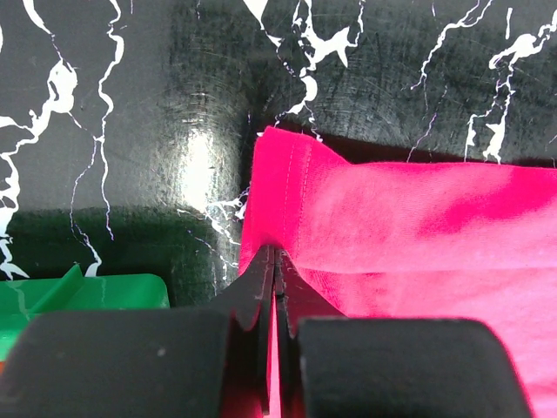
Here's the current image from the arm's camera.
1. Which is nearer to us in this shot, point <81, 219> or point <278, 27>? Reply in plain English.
point <278, 27>
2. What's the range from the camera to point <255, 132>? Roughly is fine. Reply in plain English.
The depth is 6 inches.
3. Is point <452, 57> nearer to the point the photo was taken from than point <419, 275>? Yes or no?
yes
